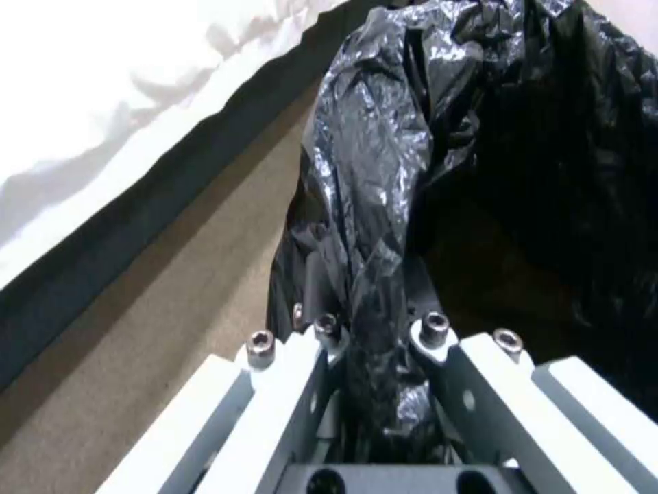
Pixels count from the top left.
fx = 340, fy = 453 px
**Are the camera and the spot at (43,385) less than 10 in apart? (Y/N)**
N

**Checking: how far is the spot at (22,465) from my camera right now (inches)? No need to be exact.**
approx. 18 in

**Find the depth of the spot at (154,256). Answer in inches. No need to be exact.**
approx. 27 in

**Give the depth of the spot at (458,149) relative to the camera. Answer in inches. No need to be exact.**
approx. 6 in

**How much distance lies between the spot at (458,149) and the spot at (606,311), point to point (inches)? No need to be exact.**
approx. 5 in

